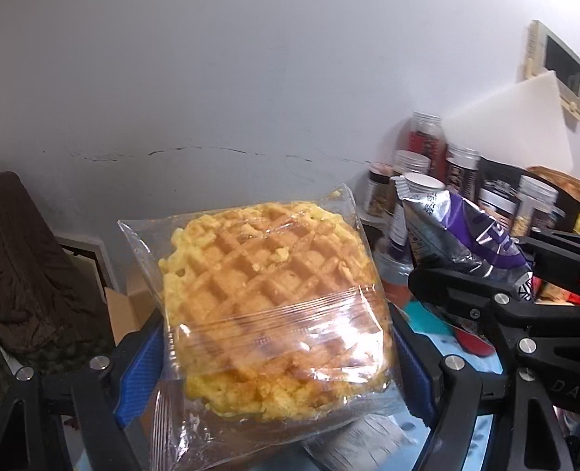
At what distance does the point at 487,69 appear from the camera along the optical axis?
1.276 feet

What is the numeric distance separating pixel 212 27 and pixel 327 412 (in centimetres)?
59.3

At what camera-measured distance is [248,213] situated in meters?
0.105

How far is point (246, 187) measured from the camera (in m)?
0.587

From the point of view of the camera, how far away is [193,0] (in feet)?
1.293

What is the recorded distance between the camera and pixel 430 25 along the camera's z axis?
1.222 ft

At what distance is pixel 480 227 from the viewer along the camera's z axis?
0.110m

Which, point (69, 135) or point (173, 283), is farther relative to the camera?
point (69, 135)

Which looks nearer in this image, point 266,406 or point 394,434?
point 266,406

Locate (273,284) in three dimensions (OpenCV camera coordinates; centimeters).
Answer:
(-0.5, 1.5, 8.8)

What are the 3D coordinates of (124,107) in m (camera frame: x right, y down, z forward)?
(-0.374, -0.289, 0.521)

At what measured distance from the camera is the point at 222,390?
0.229 ft

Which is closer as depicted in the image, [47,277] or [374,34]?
[374,34]

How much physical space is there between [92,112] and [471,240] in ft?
2.510

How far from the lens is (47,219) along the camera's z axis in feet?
2.349

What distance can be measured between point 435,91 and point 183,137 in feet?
1.691

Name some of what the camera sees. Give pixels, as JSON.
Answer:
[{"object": "clear-wrapped waffle", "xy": [271, 302]}]

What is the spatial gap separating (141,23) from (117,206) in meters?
0.467
